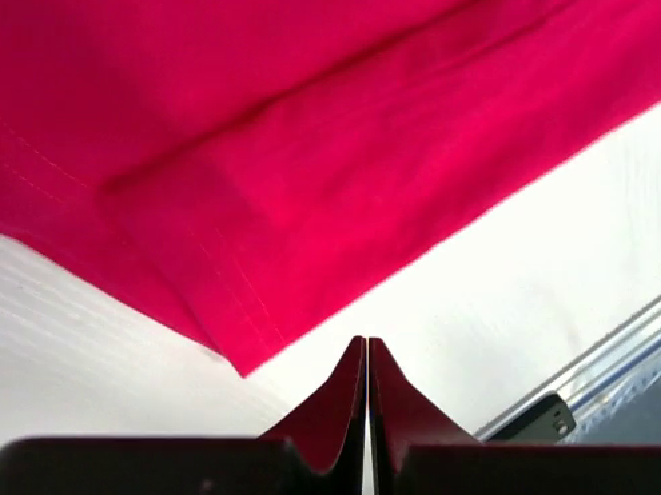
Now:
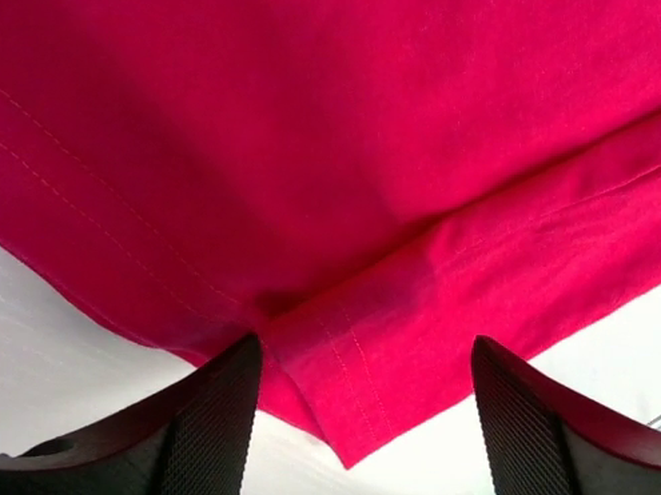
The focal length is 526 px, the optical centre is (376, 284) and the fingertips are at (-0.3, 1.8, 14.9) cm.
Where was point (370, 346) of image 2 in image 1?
[230, 232]
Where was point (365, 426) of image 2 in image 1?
[252, 330]
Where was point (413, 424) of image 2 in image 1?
[304, 331]
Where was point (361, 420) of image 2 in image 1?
[246, 324]
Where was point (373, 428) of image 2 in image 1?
[261, 334]
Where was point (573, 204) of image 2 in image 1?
[407, 86]
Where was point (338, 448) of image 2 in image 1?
[229, 355]
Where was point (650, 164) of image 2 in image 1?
[476, 45]
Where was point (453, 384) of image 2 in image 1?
[337, 287]
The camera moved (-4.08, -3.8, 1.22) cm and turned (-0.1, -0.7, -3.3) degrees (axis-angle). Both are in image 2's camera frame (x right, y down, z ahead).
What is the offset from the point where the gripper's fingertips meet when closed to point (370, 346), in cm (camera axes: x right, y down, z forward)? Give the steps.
Match in image 1: (230, 232)
Lens distortion: small
Without the rotation = (230, 232) rotated by (0.1, 0.7, 3.3) degrees = (240, 223)
Disparity in x = 240 − 370 = -130 px
Pixels from centre = 240 − 376 = -136 px
Depth = (focal length × move right − pixels from centre × move ahead) ÷ disparity = (526 × (-4.08) − (-136) × 1.22) ÷ (-130) = (-2146.08 − (-165.92)) ÷ (-130) = -1980.16 ÷ (-130) = 15.2 cm
Right of the camera = (x − centre x) × depth ÷ focal length = (370 − 376) × 15.2 ÷ 526 = -0.2 cm
Down from the camera = (y − centre y) × depth ÷ focal length = (346 − 284) × 15.2 ÷ 526 = 1.8 cm
Offset = (right, down, depth) − fingertips = (-0.2, 1.8, 15.2) − (-0.3, 1.8, 14.9) = (0.1, 0.0, 0.3) cm
Between the fingers? yes
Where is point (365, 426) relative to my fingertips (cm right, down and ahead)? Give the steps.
Match in image 1: (252, 330)
Lens distortion: small
Without the rotation = (252, 330) rotated by (0.1, 0.7, 3.3) degrees = (256, 322)
Disparity in x = 256 − 365 = -109 px
Pixels from centre = 256 − 376 = -120 px
Depth = (focal length × move right − pixels from centre × move ahead) ÷ disparity = (526 × (-4.08) − (-120) × 1.22) ÷ (-109) = (-2146.08 − (-146.4)) ÷ (-109) = -1999.68 ÷ (-109) = 18.3 cm
Right of the camera = (x − centre x) × depth ÷ focal length = (365 − 376) × 18.3 ÷ 526 = -0.4 cm
Down from the camera = (y − centre y) × depth ÷ focal length = (426 − 284) × 18.3 ÷ 526 = 4.9 cm
Offset = (right, down, depth) − fingertips = (-0.4, 4.9, 18.3) − (-0.3, 1.8, 14.9) = (-0.1, 3.1, 3.4) cm
Between the fingers? no
